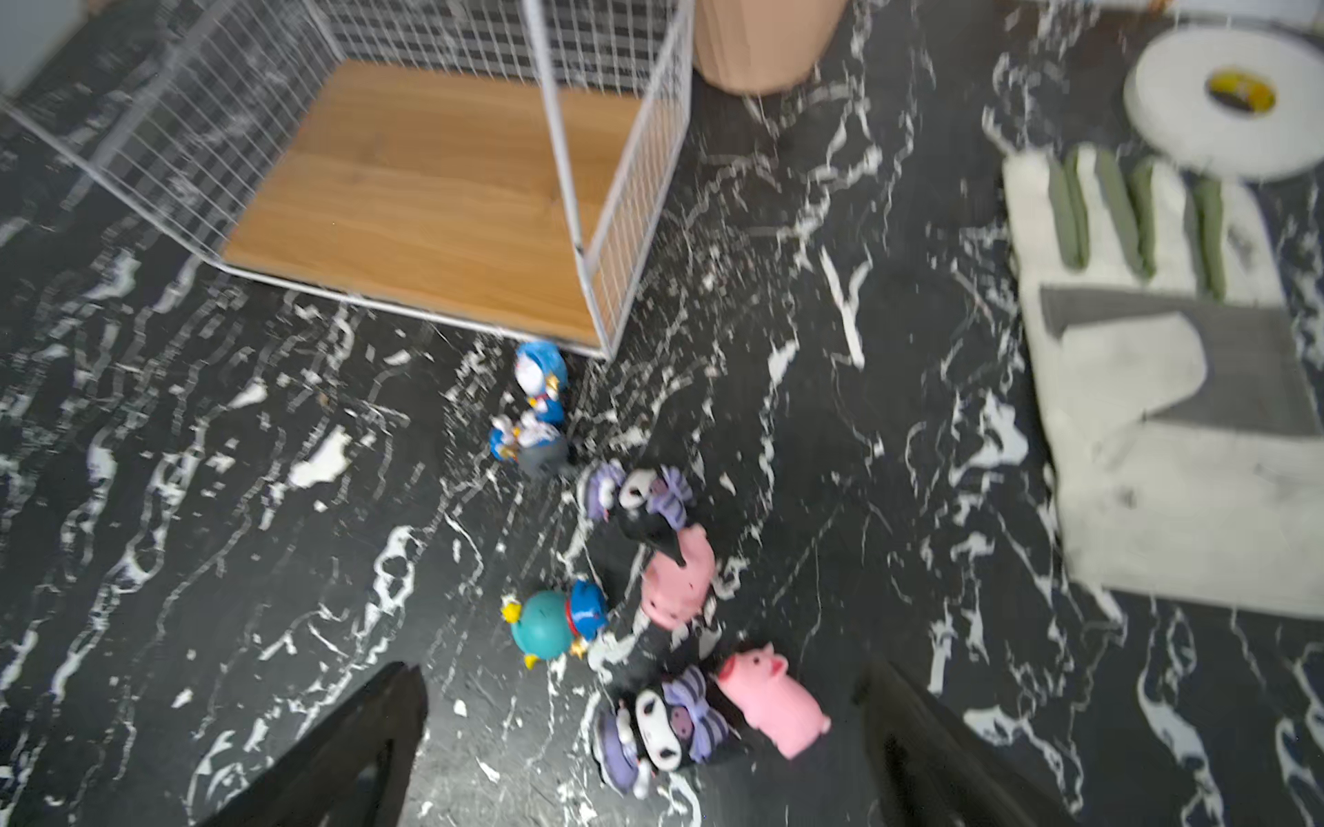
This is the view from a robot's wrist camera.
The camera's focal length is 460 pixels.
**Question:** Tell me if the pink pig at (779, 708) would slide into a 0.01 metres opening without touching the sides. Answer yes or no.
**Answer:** no

